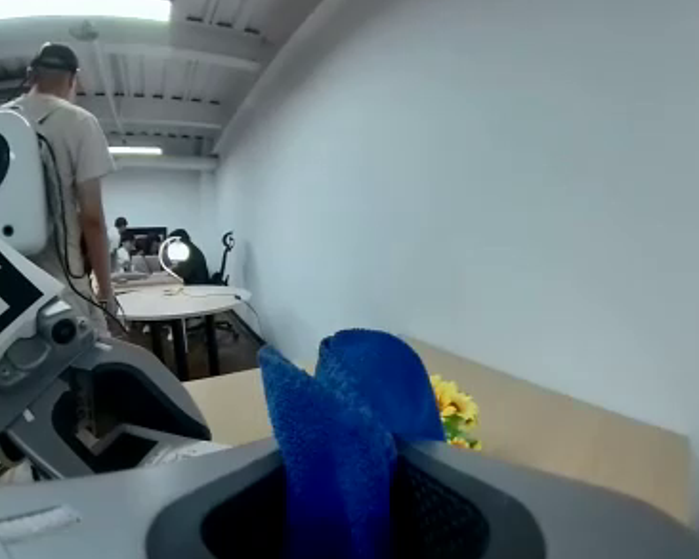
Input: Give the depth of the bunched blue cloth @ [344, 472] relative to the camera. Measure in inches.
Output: 3.1
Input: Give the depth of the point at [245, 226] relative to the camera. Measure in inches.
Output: 112.6
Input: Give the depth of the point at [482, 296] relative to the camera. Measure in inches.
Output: 33.8
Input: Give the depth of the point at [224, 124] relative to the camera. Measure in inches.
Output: 130.4
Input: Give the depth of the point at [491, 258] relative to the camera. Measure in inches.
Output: 32.3
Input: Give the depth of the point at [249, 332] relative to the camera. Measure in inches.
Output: 120.5
